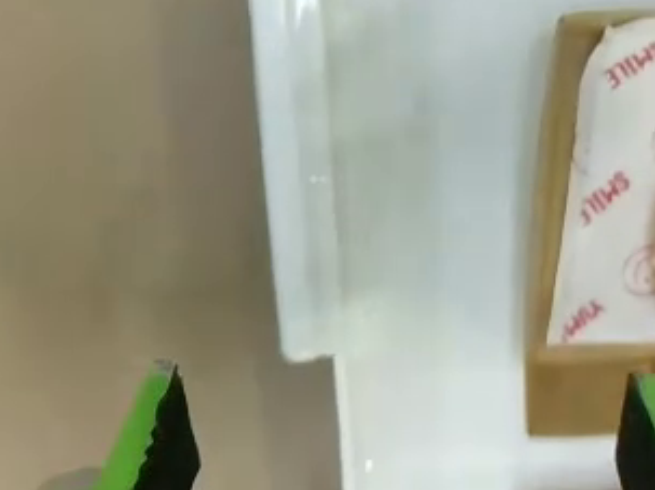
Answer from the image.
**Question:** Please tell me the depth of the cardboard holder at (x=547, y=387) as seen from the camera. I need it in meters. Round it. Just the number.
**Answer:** 0.25

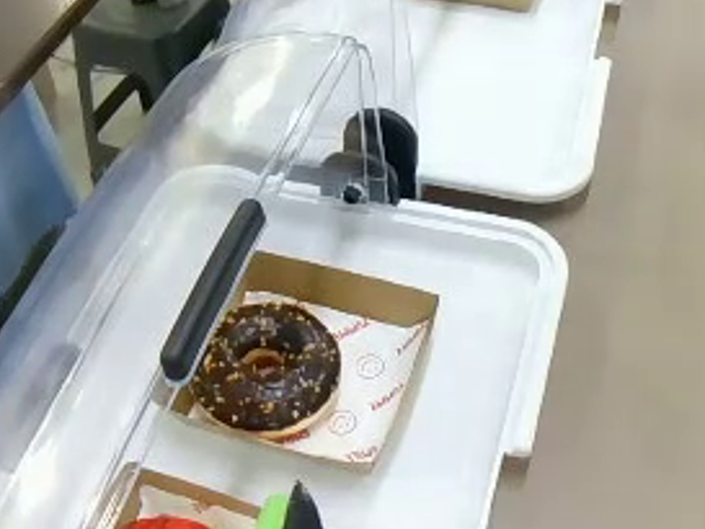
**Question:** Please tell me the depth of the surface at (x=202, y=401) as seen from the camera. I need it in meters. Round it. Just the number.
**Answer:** 0.55

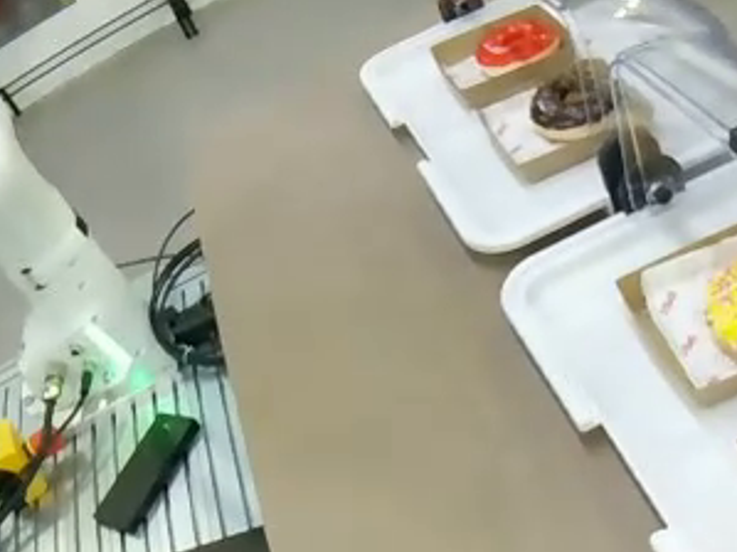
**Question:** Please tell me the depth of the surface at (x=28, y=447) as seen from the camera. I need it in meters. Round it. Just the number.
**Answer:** 1.01

